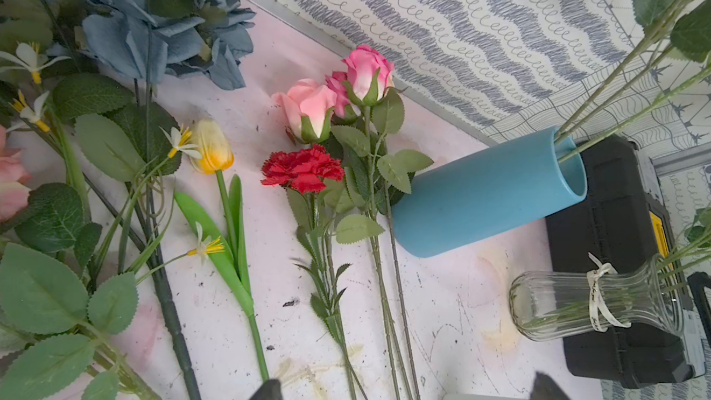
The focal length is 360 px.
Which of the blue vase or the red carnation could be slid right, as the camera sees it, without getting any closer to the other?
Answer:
The blue vase.
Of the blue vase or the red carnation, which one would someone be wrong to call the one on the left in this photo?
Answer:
The blue vase.
